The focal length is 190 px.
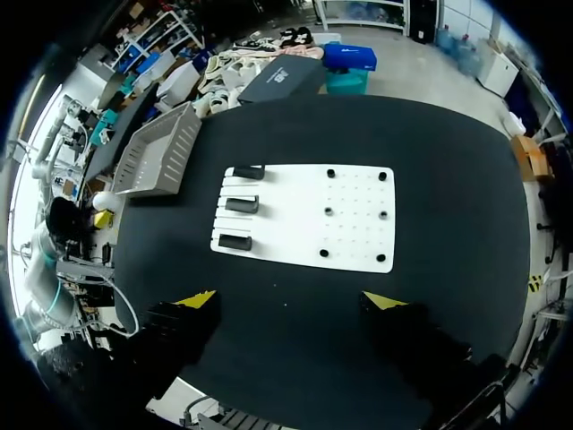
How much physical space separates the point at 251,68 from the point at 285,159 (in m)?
0.692

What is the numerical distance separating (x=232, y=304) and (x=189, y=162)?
1.124 ft

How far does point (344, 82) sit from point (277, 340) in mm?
1243

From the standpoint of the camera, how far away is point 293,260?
27.4cm

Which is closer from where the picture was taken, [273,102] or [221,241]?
[221,241]

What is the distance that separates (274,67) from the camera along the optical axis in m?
0.564

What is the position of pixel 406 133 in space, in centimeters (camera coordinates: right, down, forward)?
(20.8, -16.4, 26.6)

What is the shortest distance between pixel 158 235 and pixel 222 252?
22.0 centimetres

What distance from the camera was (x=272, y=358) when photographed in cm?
25.7

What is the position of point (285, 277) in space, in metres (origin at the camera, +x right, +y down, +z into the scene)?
(-0.008, 0.079, 0.279)

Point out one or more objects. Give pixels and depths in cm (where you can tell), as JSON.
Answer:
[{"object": "white board", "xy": [358, 225], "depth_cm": 25.6}, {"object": "basket", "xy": [162, 152]}]

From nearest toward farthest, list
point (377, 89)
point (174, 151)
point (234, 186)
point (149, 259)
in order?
point (234, 186), point (174, 151), point (149, 259), point (377, 89)

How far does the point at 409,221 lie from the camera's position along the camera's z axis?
0.241 m

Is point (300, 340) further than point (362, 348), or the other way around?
point (300, 340)

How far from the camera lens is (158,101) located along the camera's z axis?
0.918m

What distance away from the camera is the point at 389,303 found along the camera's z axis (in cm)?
8.8

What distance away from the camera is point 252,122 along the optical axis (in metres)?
0.366

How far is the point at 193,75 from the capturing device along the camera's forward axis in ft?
3.682
